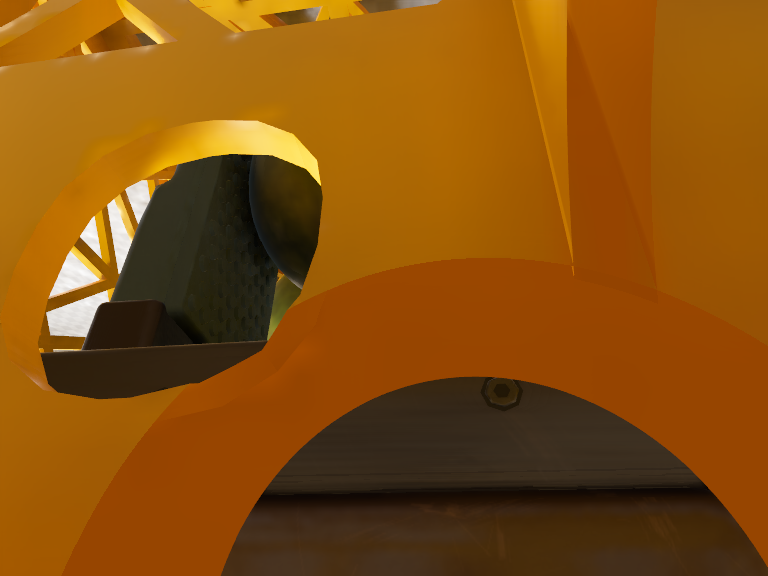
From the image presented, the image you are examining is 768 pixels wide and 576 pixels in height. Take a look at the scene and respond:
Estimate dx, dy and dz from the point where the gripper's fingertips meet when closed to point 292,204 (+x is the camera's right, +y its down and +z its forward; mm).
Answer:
(-14, 15, -28)

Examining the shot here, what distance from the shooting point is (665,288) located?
18 mm

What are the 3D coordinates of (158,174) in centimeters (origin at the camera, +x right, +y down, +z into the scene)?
(-7.0, -3.5, 16.6)

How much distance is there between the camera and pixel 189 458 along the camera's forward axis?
0.76 inches

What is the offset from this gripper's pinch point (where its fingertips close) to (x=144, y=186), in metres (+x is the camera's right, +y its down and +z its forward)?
(-0.086, -0.007, 0.070)

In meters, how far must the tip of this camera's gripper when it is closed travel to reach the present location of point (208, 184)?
0.04

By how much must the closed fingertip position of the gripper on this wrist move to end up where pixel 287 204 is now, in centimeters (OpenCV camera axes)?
(-1.6, 1.5, -2.7)

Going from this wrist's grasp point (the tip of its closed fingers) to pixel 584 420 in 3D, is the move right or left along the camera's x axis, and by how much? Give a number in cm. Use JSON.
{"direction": "right", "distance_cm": 2.5}

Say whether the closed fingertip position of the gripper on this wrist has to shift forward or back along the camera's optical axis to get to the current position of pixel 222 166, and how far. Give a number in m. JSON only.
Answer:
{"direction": "back", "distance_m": 0.022}

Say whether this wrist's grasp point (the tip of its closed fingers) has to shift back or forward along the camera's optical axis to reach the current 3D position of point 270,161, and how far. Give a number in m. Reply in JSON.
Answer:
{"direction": "back", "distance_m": 0.026}

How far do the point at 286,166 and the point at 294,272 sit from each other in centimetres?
2.3

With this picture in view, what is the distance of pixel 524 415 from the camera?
61 millimetres

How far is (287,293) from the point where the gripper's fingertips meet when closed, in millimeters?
76

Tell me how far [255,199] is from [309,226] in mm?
16

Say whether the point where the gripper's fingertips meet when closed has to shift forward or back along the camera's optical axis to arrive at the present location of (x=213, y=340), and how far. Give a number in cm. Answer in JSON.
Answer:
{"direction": "back", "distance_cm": 3.1}

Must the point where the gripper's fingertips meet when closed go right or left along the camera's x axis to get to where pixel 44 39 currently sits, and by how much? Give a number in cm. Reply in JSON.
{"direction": "left", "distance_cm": 2.1}

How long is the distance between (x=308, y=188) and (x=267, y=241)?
19 millimetres

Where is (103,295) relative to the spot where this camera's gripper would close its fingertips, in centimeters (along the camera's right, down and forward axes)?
(-13.4, 3.4, 13.1)

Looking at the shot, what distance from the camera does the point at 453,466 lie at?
0.194 feet

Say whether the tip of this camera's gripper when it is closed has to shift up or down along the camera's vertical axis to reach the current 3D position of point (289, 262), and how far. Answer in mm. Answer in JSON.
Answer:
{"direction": "down", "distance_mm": 25}
